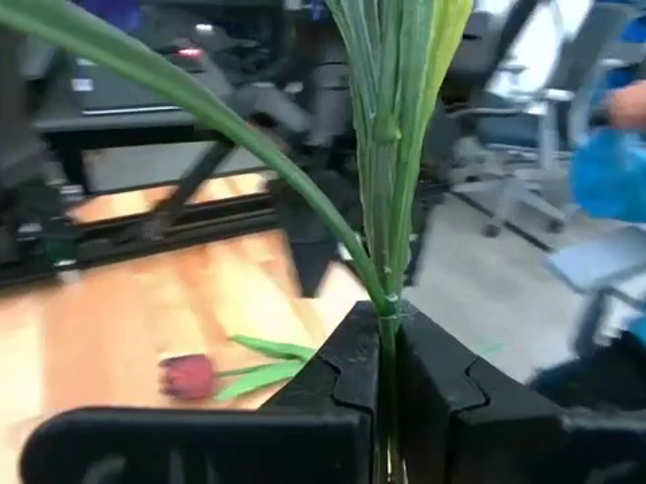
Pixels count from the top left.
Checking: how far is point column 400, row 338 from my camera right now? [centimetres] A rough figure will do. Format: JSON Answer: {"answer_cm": 8}
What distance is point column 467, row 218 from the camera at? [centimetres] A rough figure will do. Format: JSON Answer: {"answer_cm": 241}
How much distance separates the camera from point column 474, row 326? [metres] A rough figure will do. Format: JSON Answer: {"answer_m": 1.69}
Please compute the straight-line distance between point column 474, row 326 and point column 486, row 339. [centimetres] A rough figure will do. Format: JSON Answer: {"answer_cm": 7}
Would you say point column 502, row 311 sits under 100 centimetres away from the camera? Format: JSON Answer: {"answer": false}
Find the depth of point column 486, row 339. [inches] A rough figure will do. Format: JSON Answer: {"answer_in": 64}
